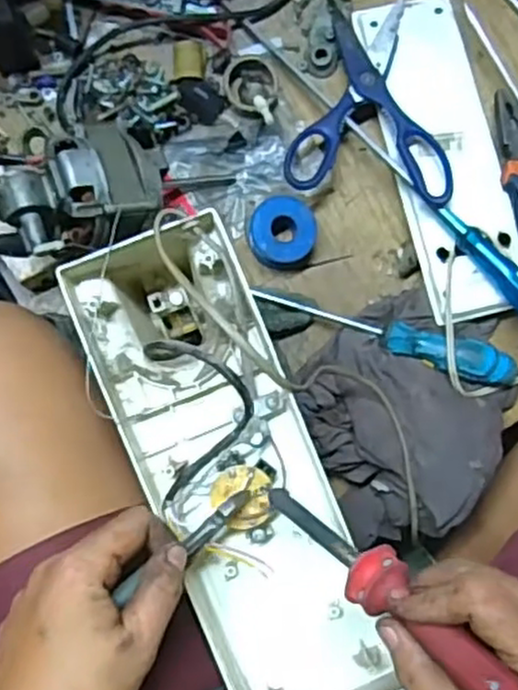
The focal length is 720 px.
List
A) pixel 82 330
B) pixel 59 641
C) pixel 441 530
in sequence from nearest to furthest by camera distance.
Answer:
pixel 59 641
pixel 82 330
pixel 441 530

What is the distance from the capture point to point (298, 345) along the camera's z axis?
1.994 feet

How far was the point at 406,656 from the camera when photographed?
0.300 meters

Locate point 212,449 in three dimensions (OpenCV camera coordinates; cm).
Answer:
(-2.6, 6.0, 41.3)

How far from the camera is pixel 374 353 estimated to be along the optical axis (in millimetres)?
570

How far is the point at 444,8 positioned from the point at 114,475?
482 millimetres

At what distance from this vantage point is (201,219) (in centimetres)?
41.0

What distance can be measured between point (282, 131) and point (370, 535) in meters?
0.351

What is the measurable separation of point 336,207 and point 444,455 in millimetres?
232

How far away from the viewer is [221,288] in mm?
426

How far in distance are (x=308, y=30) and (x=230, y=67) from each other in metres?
0.079

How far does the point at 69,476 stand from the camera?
43.2 centimetres

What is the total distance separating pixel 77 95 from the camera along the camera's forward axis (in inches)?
24.06

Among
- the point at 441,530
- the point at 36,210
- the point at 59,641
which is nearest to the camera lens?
the point at 59,641

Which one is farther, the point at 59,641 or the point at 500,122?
the point at 500,122

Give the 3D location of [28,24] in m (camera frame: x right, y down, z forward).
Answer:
(-0.185, -0.259, 0.610)

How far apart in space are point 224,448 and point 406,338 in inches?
8.94

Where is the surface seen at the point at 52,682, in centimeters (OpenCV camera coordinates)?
(-8.7, 14.4, 30.7)

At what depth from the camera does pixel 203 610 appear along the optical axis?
1.354 feet

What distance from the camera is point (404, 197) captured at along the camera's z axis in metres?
0.608

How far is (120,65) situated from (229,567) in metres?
0.398

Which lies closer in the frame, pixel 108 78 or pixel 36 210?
pixel 36 210

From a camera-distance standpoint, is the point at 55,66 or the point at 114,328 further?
the point at 55,66
